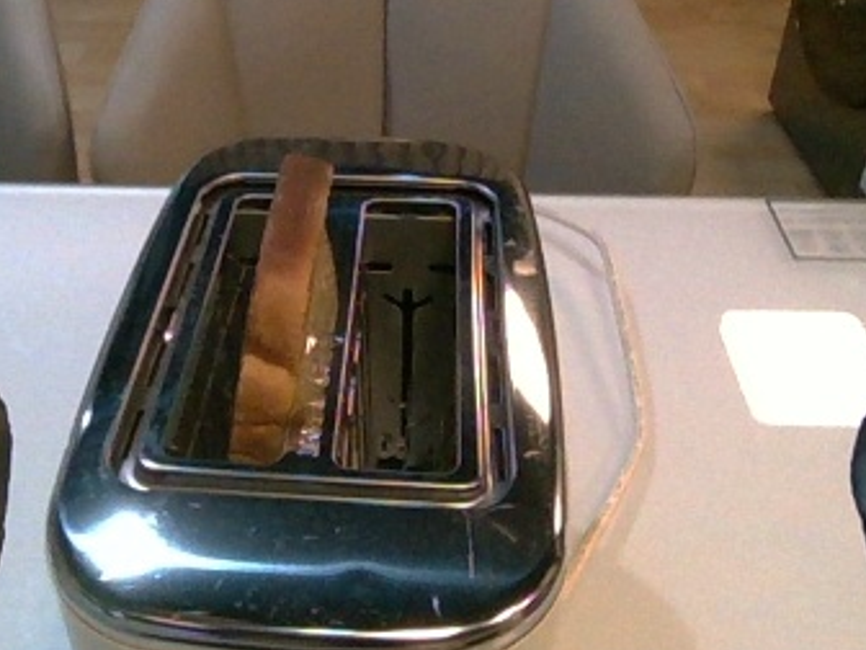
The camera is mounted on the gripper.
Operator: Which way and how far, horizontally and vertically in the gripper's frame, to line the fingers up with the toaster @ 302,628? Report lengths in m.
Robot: Move 0.019 meters to the left and 0.160 meters down.
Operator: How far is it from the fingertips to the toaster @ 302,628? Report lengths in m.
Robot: That's about 0.189 meters.
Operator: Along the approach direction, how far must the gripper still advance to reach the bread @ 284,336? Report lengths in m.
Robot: Roughly 0.188 meters ahead of the tips.
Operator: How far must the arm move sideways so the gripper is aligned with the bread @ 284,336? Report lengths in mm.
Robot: Approximately 28 millimeters to the left.
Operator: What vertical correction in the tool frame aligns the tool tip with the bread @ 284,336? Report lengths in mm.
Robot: The TCP, moving up or down in gripper coordinates to center on the bread @ 284,336, needs to go 134 millimeters down.
